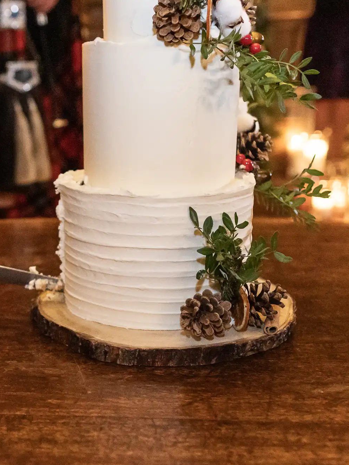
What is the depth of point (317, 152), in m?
2.127
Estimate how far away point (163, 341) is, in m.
0.623
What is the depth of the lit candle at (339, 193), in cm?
195.1
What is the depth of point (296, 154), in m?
2.250
